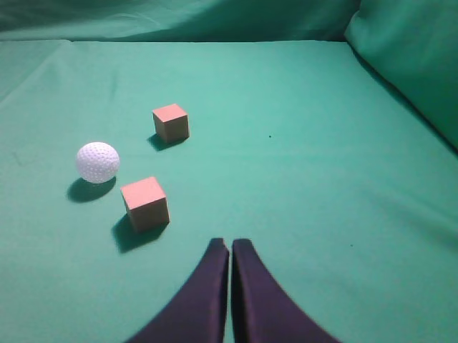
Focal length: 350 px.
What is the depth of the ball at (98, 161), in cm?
32.6
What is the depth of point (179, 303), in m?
0.08
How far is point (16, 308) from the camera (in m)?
0.24
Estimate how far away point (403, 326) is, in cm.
23.5
